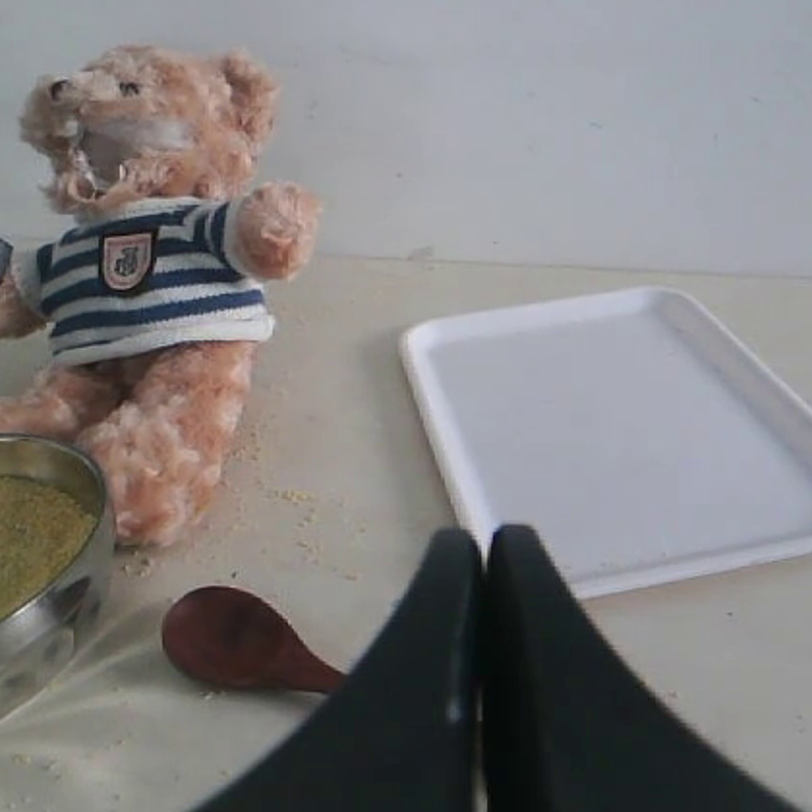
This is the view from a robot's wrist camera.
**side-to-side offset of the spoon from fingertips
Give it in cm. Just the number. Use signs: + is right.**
-9.9

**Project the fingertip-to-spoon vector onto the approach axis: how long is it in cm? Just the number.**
21.0

